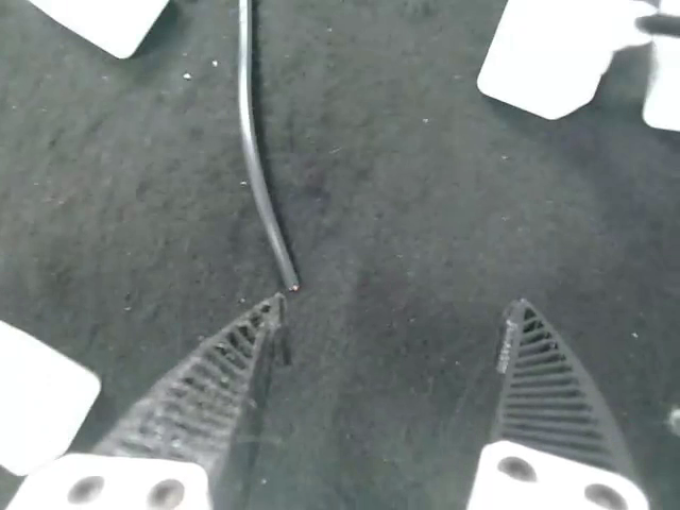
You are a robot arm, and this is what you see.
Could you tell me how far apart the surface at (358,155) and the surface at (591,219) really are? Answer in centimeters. 7.4 cm
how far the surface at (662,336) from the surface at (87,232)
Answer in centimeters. 18.4 cm
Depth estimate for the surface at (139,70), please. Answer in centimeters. 16.6 cm
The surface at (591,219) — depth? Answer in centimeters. 14.9 cm
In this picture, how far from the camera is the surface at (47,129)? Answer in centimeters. 16.7 cm
